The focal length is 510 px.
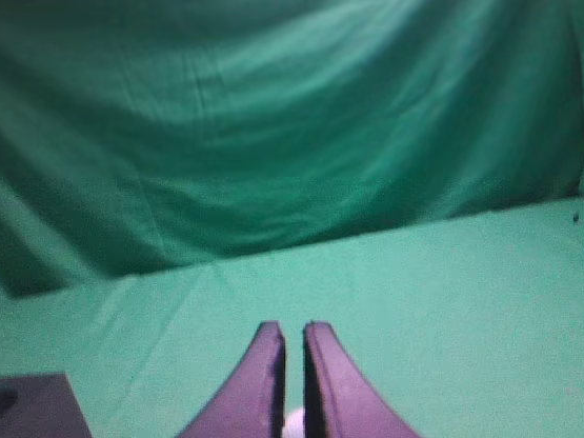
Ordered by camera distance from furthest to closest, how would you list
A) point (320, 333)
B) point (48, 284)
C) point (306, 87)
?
point (48, 284) > point (306, 87) > point (320, 333)

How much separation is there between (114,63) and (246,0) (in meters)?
0.186

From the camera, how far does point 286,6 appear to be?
1.973 ft

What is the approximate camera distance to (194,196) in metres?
0.713

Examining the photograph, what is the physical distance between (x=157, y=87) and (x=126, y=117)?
59 mm

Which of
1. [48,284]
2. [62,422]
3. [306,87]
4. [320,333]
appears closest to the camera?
[320,333]

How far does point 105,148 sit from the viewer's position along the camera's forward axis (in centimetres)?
69.5

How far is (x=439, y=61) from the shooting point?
0.615 m

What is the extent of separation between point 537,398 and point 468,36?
0.413 meters

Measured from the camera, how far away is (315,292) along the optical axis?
1.982ft

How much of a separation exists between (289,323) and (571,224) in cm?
34.2

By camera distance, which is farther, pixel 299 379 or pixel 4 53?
pixel 4 53

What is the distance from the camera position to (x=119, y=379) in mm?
542

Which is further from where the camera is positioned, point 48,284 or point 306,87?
point 48,284

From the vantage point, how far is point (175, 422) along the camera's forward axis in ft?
1.487

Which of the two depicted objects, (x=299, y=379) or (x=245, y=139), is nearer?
(x=299, y=379)

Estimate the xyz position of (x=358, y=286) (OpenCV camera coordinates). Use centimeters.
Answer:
(7.5, 7.7, 58.8)

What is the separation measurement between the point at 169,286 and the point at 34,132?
0.902 feet

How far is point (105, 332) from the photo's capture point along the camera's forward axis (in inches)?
25.78

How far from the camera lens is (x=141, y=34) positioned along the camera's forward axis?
2.061 ft

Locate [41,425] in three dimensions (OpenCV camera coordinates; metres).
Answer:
(-0.184, 0.152, 0.386)

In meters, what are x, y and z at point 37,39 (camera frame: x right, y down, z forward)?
(-0.315, -0.222, 0.642)

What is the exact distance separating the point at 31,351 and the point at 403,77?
57.6cm
